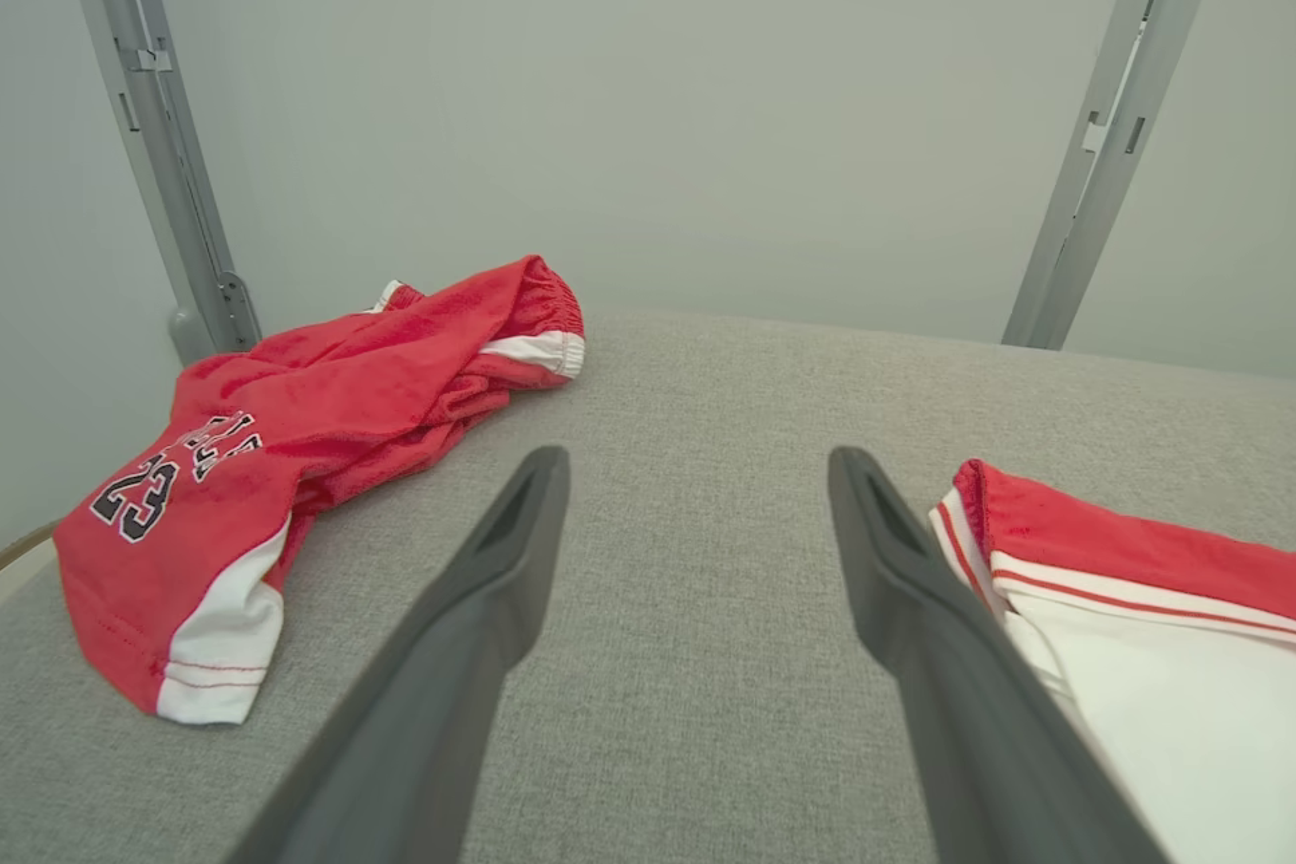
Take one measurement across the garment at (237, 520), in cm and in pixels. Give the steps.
True size ≈ 23.3 cm
Edge pixels: (95, 668), (475, 275)
Size in the image = √((475 − 95)² + (668 − 275)²) = 547 px
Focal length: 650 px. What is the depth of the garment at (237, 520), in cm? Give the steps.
Distance from the camera = focal length × true size ÷ size in the image = 650 × 23.3 ÷ 547 = 27.7 cm
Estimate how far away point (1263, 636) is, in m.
0.22
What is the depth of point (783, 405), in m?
0.36
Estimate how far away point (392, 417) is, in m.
0.29
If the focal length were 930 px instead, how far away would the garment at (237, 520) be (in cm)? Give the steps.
Distance from the camera = focal length × true size ÷ size in the image = 930 × 23.3 ÷ 547 = 39.6 cm
